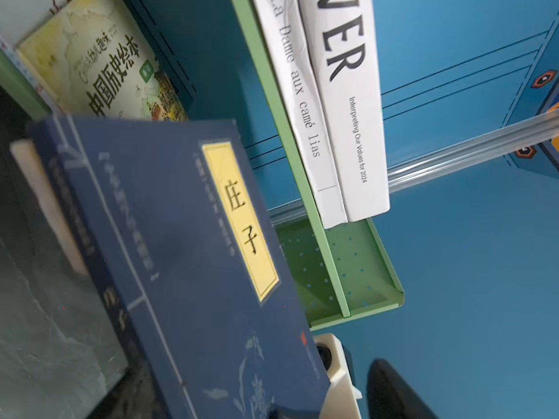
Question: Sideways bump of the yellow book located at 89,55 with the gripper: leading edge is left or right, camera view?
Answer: left

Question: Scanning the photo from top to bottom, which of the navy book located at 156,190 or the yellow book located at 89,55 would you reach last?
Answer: the navy book

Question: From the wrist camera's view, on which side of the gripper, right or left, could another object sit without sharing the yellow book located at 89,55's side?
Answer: right

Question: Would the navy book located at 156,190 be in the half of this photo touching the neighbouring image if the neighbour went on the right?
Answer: no

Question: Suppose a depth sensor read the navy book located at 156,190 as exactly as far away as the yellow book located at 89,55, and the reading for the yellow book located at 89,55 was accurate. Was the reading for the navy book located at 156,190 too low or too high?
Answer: too high

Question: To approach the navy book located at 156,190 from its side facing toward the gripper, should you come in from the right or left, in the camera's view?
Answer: right

